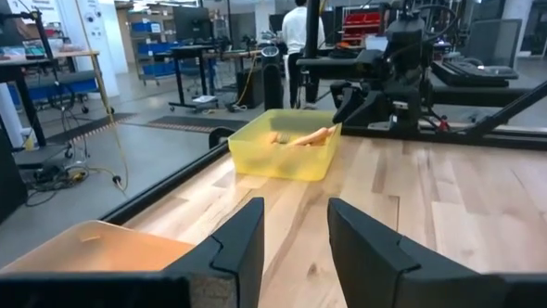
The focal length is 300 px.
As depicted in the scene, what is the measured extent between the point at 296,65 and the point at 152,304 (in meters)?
1.173

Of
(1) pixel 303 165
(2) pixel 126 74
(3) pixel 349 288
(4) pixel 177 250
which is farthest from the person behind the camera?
(2) pixel 126 74

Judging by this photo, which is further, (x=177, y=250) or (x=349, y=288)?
(x=177, y=250)

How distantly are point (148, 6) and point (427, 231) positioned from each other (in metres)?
6.217

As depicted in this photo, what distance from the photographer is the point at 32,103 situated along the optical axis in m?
2.903

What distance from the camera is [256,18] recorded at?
5270 millimetres

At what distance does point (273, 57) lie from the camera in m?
2.017

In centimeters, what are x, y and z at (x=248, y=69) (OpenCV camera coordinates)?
(-40.4, -138.5, 491.9)

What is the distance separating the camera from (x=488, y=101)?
0.930 metres

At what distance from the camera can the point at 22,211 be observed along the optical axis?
2153mm

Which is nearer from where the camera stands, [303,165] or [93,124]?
[303,165]

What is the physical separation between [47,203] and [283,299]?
2.639 m

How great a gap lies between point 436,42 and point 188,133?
347.3 cm

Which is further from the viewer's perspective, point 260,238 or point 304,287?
point 304,287

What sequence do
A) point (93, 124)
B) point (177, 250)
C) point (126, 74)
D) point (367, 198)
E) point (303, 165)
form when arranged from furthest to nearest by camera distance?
point (126, 74), point (93, 124), point (303, 165), point (367, 198), point (177, 250)

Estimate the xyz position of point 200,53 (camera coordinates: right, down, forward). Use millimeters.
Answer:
(-1101, -1518, 4528)

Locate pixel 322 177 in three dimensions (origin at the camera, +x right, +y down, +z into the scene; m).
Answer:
(0.085, 0.042, 0.529)

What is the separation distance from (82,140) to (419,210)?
13.026 feet

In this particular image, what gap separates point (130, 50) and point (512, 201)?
252.08 inches

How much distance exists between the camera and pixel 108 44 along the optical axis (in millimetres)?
5150

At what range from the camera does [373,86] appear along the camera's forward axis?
553 millimetres

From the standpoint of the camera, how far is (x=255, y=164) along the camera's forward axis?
547mm

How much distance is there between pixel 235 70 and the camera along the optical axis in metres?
5.490
